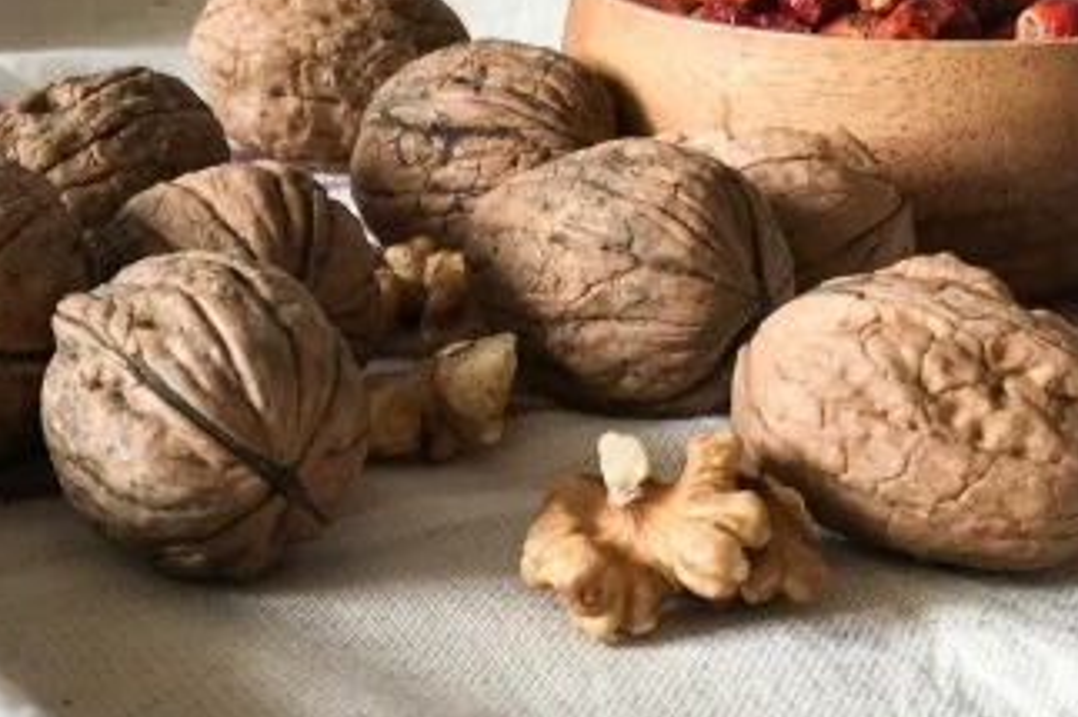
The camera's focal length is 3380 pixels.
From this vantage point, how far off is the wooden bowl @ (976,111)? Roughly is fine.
About 16 in.

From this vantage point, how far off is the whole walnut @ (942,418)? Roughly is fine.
About 13 in.

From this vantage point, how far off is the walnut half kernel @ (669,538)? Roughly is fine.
About 13 in.

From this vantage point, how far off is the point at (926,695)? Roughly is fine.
About 13 in.

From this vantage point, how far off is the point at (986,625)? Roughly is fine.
About 13 in.

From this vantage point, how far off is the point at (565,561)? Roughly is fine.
About 13 in.

